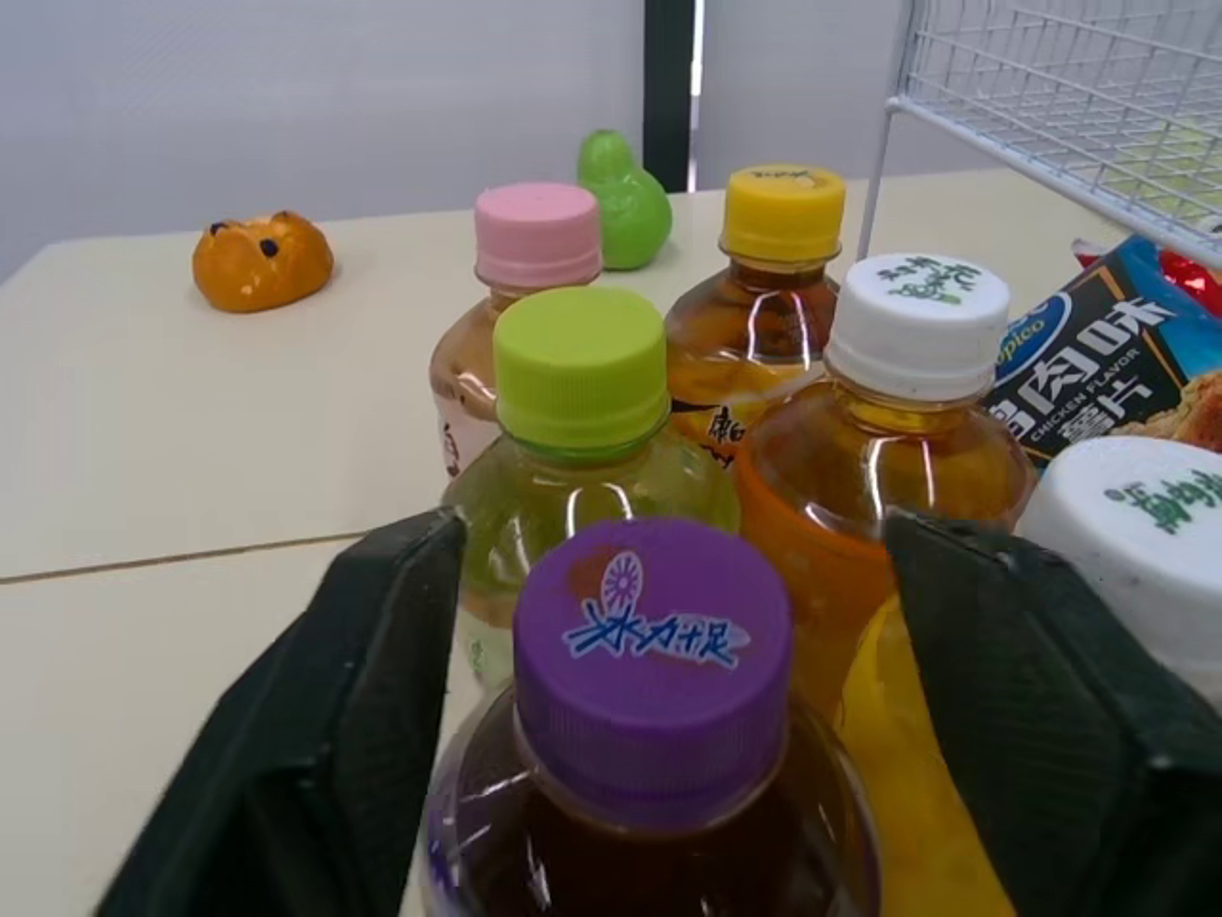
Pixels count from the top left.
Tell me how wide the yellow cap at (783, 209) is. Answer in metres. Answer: That'd be about 0.028 m.
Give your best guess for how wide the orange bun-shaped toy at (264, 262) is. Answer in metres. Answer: Maybe 0.085 m.
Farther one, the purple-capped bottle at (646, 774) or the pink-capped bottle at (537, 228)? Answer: Probably the pink-capped bottle.
